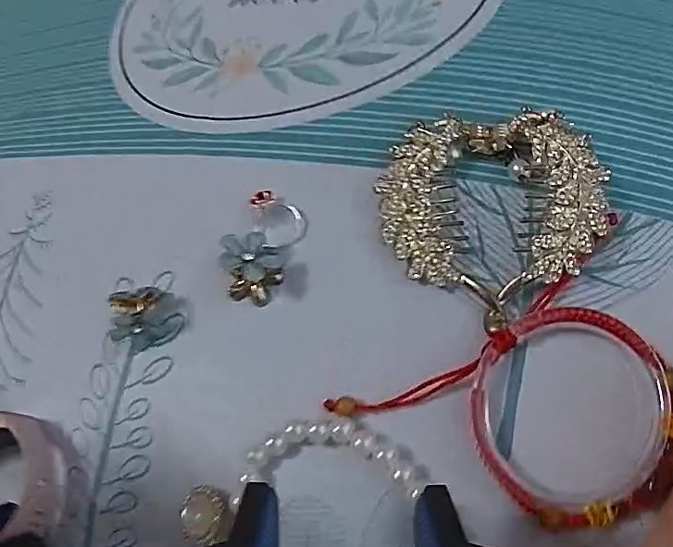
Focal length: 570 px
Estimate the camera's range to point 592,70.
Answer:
I'd say 0.191 meters.
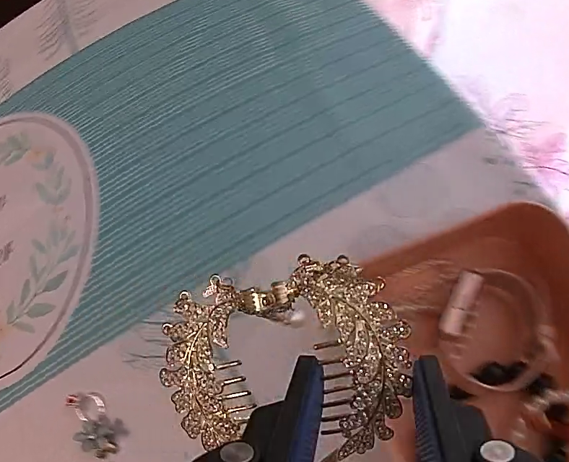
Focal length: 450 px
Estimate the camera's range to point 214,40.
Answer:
I'd say 0.310 meters.
